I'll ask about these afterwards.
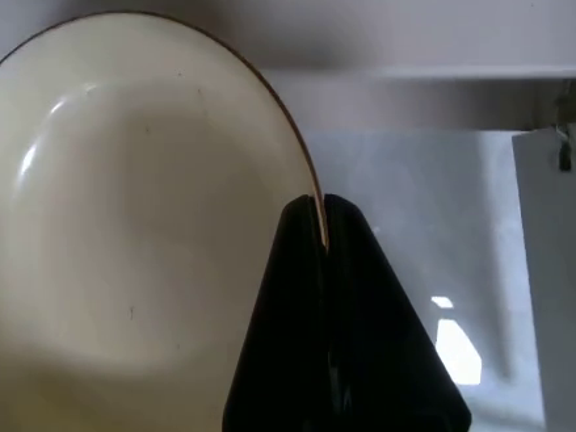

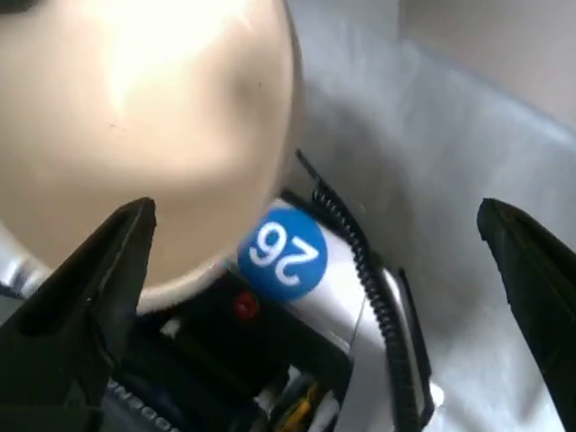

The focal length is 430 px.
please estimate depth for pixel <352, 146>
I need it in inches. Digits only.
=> 26.7
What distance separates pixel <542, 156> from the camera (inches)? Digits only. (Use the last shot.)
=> 24.4
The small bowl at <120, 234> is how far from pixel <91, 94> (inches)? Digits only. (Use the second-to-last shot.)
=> 2.1
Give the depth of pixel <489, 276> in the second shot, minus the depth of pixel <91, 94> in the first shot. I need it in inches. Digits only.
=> 19.1
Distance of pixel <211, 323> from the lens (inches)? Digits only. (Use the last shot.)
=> 19.9
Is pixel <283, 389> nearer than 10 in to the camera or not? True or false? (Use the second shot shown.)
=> False
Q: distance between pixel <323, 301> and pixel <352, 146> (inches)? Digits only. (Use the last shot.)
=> 12.2
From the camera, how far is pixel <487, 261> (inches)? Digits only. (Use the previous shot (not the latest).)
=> 24.4
